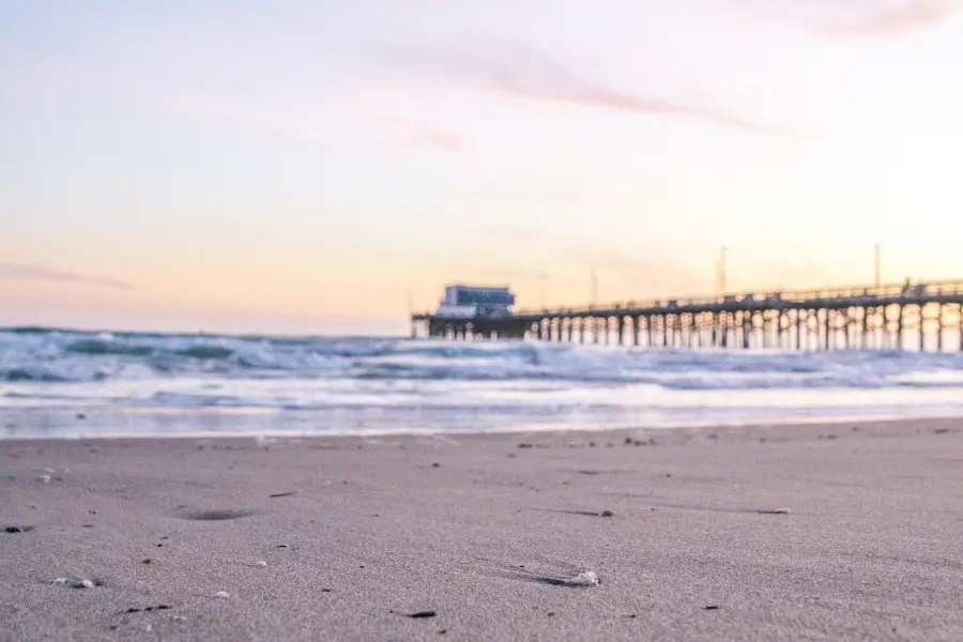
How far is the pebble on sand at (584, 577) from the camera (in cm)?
279.8
